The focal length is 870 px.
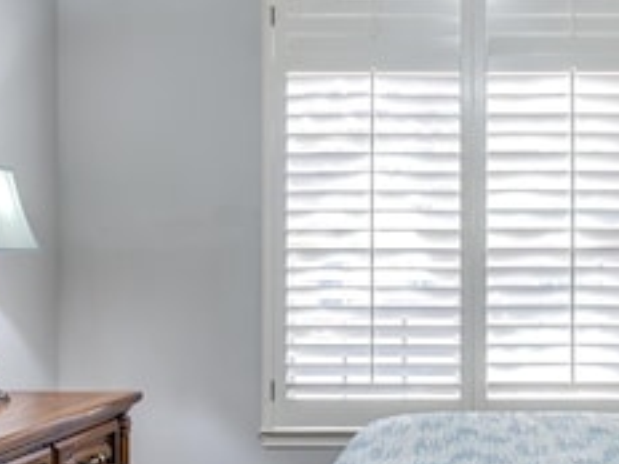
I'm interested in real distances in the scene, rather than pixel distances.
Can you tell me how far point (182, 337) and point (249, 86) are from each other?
1000 millimetres

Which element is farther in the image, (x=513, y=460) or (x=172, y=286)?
(x=172, y=286)

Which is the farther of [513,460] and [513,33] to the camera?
[513,33]

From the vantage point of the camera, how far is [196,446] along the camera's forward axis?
137 inches

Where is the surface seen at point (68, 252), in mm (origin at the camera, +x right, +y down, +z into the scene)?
(-899, 83, 3606)

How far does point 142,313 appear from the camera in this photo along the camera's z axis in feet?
11.6

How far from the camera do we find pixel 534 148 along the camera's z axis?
3233 mm

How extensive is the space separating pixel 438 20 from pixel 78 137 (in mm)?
1457

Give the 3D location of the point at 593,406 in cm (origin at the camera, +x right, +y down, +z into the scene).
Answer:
(107, 66, 315)

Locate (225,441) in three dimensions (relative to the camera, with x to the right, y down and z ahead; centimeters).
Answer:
(-30, 81, 345)

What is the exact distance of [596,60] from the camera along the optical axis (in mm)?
3219

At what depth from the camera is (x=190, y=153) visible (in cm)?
352

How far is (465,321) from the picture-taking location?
10.7ft

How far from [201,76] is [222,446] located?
1.43 m

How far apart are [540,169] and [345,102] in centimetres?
79

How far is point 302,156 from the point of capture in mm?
3414

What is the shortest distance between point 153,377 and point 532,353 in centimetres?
146

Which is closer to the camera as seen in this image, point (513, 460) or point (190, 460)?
point (513, 460)

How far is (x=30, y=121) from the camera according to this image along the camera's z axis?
344 centimetres

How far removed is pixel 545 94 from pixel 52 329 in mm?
2073

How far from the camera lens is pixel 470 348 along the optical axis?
3262 mm
